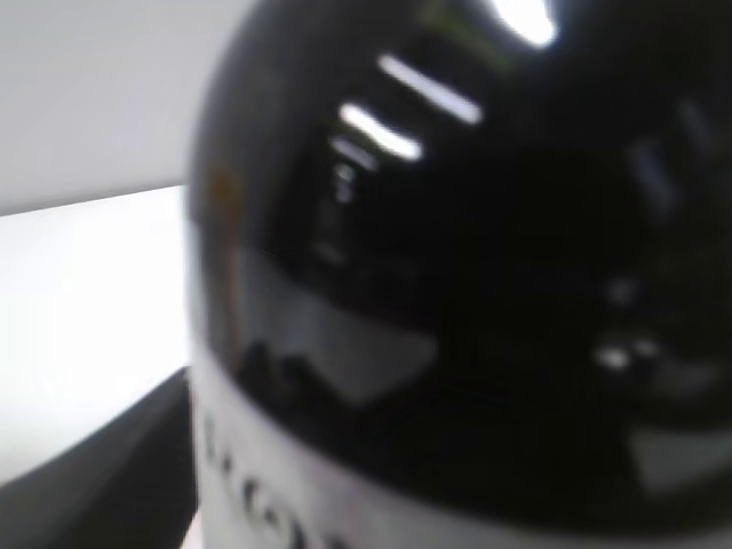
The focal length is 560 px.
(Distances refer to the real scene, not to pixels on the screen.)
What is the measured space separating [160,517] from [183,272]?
18.8 centimetres

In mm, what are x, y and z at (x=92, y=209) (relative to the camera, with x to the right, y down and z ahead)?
(-154, -27, 314)

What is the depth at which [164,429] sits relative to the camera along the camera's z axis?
0.096 metres

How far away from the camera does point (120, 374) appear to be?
21.3 cm

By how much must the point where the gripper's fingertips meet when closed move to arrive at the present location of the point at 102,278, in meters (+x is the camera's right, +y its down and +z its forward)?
(-0.126, -0.023, 0.141)

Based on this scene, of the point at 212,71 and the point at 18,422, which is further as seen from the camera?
the point at 212,71

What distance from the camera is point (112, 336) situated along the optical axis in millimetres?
229

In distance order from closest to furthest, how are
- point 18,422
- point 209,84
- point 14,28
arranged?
point 18,422
point 14,28
point 209,84

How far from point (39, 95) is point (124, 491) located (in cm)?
27.8

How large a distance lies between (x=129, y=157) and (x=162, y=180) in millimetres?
24

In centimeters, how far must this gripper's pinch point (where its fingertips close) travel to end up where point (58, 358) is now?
15.5

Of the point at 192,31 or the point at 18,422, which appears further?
the point at 192,31

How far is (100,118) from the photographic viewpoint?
31.6cm

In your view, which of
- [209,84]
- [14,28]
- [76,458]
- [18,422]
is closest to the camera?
[76,458]

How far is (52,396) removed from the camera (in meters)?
0.201

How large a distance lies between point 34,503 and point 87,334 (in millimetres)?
174

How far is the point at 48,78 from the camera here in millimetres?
293

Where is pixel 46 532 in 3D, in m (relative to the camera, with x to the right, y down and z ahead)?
(-0.036, 0.031, 0.064)

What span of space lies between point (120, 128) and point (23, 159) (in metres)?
0.052

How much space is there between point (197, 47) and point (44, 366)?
0.198 m

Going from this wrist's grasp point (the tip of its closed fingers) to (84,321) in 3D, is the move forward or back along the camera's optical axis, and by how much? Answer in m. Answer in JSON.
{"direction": "forward", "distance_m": 0.115}

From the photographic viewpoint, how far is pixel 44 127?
0.303 meters

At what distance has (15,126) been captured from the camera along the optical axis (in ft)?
0.970

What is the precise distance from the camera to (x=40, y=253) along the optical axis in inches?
10.80

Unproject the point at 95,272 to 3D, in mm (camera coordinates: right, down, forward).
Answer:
(-128, 7, 264)

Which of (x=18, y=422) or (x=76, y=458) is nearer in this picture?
(x=76, y=458)
